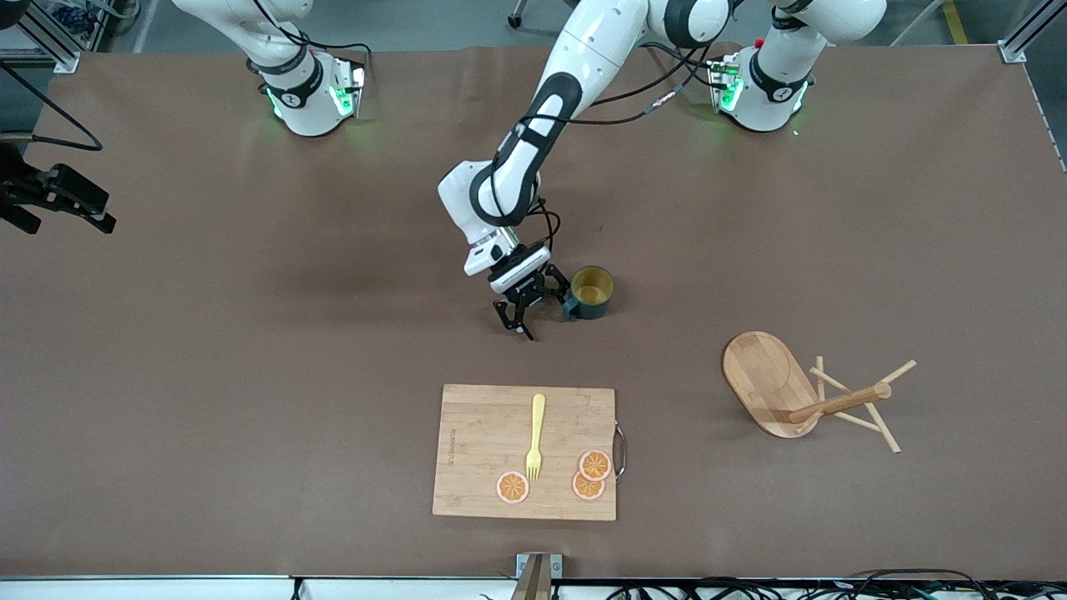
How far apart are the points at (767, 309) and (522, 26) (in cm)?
189.4
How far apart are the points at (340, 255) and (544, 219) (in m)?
0.450
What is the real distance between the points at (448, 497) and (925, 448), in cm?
88.5
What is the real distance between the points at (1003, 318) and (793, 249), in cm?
42.2
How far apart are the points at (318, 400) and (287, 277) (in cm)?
28.0
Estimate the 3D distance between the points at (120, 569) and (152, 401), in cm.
29.7
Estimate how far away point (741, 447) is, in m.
1.025
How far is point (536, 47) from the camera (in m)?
1.356
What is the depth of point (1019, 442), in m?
1.014
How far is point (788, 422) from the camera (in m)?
1.026
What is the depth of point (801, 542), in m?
0.968
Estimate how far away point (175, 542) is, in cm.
98.2
